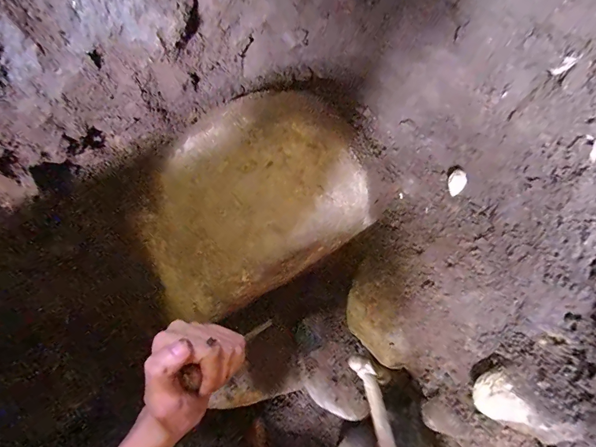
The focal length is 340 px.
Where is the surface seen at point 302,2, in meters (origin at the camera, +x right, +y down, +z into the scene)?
(0.004, -0.236, 0.367)

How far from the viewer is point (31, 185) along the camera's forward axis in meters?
0.391

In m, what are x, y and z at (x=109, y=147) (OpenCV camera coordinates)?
(-0.266, -0.107, 0.459)

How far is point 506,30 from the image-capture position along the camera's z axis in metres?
0.337

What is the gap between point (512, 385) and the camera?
35.6 cm

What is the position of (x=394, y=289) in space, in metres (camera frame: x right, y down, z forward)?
(0.109, 0.076, 0.405)

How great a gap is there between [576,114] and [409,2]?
18.5cm

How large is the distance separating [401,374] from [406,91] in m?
0.372

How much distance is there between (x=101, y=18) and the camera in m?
0.313

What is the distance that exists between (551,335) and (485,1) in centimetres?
33.8

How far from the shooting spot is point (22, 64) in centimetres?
30.7

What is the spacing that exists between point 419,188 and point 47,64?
1.420ft

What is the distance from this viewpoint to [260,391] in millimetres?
458

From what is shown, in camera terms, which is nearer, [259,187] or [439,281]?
[259,187]

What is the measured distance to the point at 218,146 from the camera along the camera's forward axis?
0.373 meters

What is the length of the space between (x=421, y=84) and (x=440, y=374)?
13.35 inches

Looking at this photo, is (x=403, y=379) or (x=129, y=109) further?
(x=403, y=379)

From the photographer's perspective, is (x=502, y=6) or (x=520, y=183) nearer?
(x=502, y=6)

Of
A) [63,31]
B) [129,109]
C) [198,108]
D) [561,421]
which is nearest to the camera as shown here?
[63,31]

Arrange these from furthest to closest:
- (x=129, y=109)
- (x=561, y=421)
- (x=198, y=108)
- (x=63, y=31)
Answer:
(x=198, y=108), (x=129, y=109), (x=561, y=421), (x=63, y=31)

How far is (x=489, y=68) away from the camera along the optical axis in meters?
0.362

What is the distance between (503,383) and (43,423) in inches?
21.74

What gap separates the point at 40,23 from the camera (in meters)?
0.302
